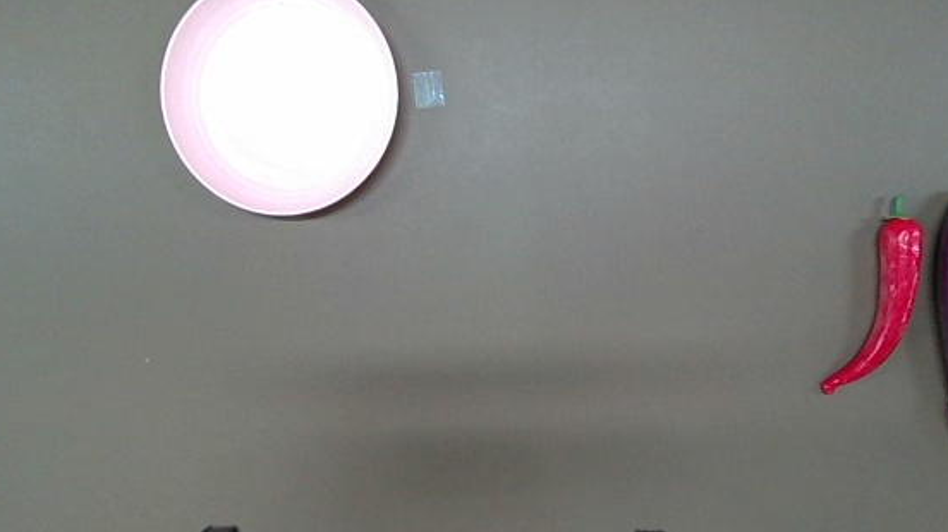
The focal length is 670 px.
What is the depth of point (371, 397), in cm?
59.6
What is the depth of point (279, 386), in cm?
59.8
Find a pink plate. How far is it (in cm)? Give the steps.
Location: (282, 93)
Edges: (160, 92), (399, 92)
Apparent size = 399 - 160 = 239 px
True size: about 19.8 cm
Depth = focal length * true size / apparent size = 670 * 19.8 / 239 = 55.5 cm
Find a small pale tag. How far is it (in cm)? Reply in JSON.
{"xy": [428, 90], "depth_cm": 56.3}
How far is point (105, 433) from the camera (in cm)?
61.1
